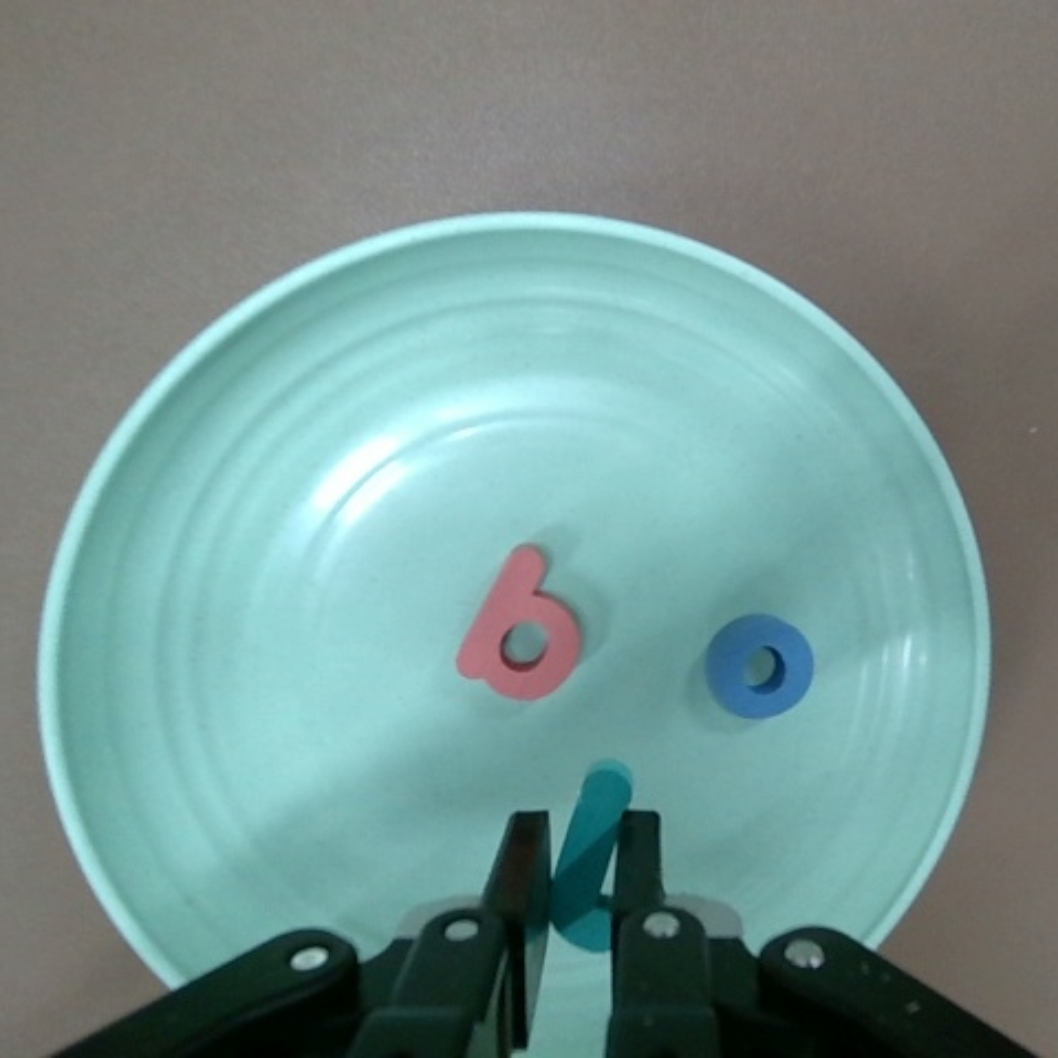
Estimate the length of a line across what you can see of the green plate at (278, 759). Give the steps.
Physical size ≈ 18.9 cm
Opposite edges: (44, 615), (977, 561)
Size in pixels = √((977 − 44)² + (615 − 561)²) = 935 px
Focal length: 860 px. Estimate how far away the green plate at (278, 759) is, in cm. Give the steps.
Distance = focal length × physical size / size in pixels = 860 × 18.9 / 935 = 17.4 cm
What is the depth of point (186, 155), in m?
0.177
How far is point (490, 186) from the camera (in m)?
0.187
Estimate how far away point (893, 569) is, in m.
0.198
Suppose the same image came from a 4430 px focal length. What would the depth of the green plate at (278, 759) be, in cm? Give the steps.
Distance = focal length × physical size / size in pixels = 4430 × 18.9 / 935 = 89.5 cm
